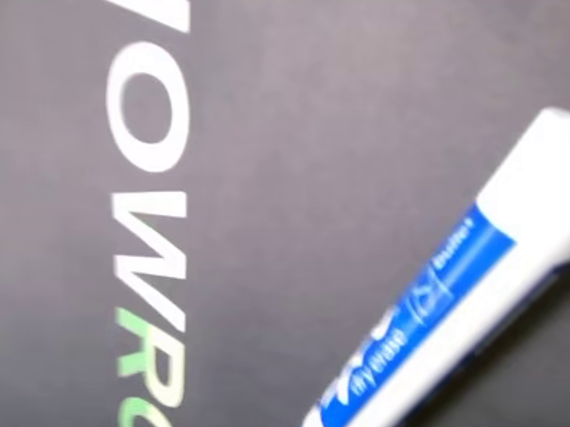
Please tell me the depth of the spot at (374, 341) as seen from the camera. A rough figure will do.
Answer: I'd say 10 cm.
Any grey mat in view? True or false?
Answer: True
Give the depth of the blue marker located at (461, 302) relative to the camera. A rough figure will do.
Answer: Close to 9 cm.
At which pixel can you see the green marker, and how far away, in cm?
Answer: This image doesn't seem to have a green marker in it.
